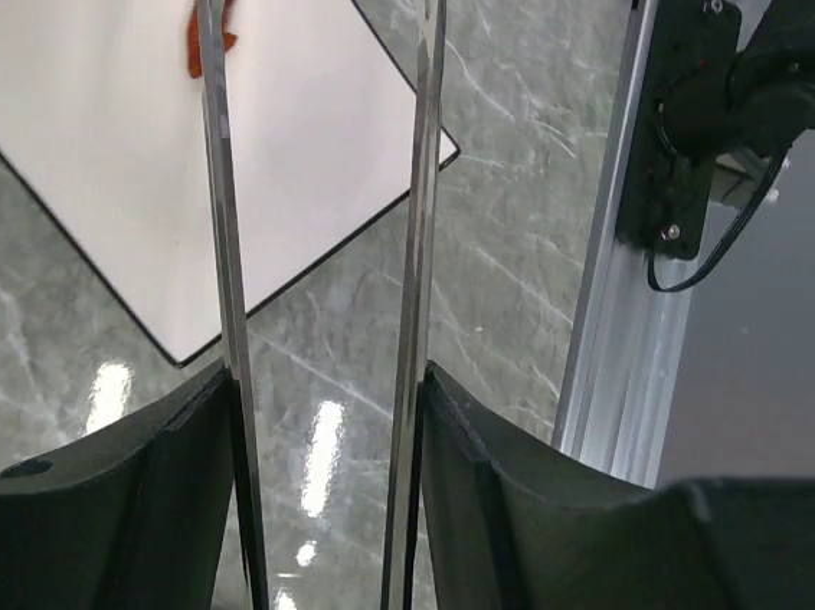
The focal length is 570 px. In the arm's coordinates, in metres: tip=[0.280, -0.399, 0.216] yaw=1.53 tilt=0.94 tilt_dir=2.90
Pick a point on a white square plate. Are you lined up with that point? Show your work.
White square plate: at (64, 62)
Going straight down, the gripper lands at: (257, 339)
Offset right in the picture ≈ -0.107 m
Offset up in the picture ≈ 0.149 m
Picture right, in the arm's axes = (cos(yaw), sin(yaw)) = (cos(1.53), sin(1.53)) = (0.041, 0.999)
Picture up, in the arm's axes = (-sin(yaw), cos(yaw)) = (-0.999, 0.041)
Move = offset right * picture right + offset up * picture up = -0.107 * (0.041, 0.999) + 0.149 * (-0.999, 0.041) = (-0.153, -0.101) m
New position = tip + move = (0.280, -0.399) + (-0.153, -0.101) = (0.127, -0.500) m
Length of the move = sqrt((-0.153)^2 + (-0.101)^2) = 0.183 m
Lined up (within 0.02 m)? 0.183 >= 0.02, so no
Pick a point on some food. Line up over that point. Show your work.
Food: at (196, 68)
Going straight down, the gripper lands at: (257, 339)
Offset right in the picture ≈ -0.038 m
Offset up in the picture ≈ 0.154 m
Picture right, in the arm's axes = (cos(yaw), sin(yaw)) = (cos(1.53), sin(1.53)) = (0.041, 0.999)
Picture up, in the arm's axes = (-sin(yaw), cos(yaw)) = (-0.999, 0.041)
Move = offset right * picture right + offset up * picture up = -0.038 * (0.041, 0.999) + 0.154 * (-0.999, 0.041) = (-0.155, -0.032) m
New position = tip + move = (0.280, -0.399) + (-0.155, -0.032) = (0.125, -0.431) m
Length of the move = sqrt((-0.155)^2 + (-0.032)^2) = 0.158 m
Already lined up (within 0.02 m)? 0.158 >= 0.02, so no
